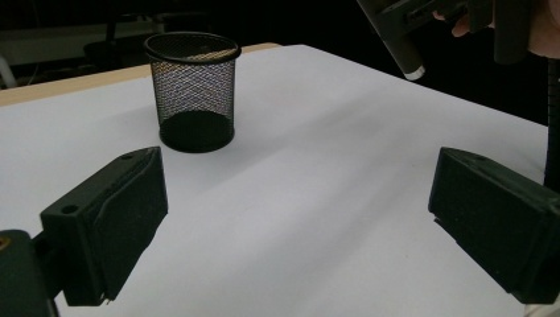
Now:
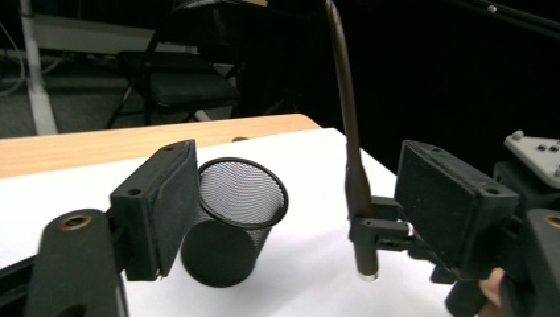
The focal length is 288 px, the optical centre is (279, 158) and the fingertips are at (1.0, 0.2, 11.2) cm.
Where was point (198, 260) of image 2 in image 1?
[177, 138]
